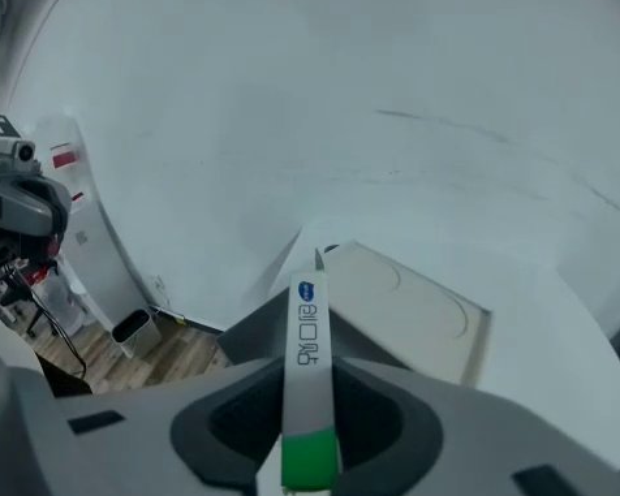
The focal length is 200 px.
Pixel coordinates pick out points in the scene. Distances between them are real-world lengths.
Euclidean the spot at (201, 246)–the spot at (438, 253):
73 centimeters
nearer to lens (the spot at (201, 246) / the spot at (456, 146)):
the spot at (456, 146)
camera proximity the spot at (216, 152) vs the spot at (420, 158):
the spot at (420, 158)
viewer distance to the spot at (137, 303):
90 centimeters
